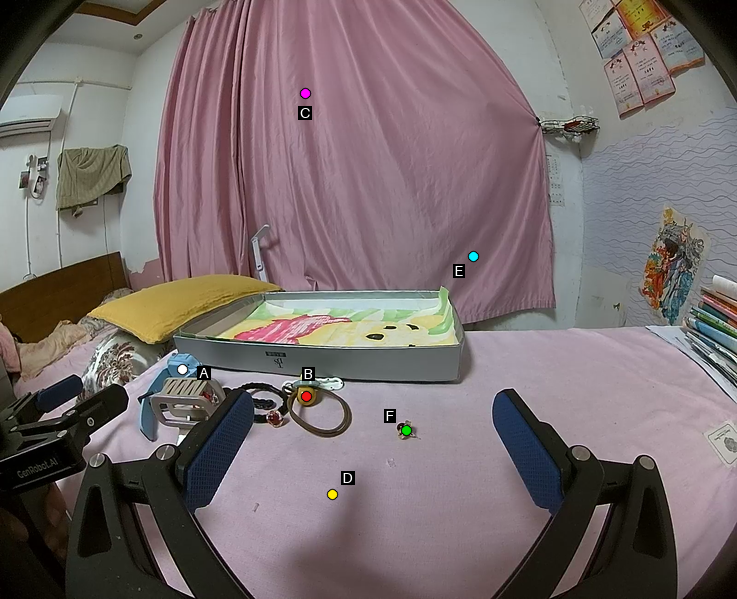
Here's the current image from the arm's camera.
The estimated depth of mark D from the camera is fourteen centimetres.
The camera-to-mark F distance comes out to twenty centimetres.
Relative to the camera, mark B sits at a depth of twenty-three centimetres.
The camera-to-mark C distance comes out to one hundred fourteen centimetres.
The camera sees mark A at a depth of twenty-three centimetres.
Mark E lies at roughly one hundred twenty-six centimetres from the camera.
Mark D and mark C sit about one hundred sixty-four centimetres from each other.
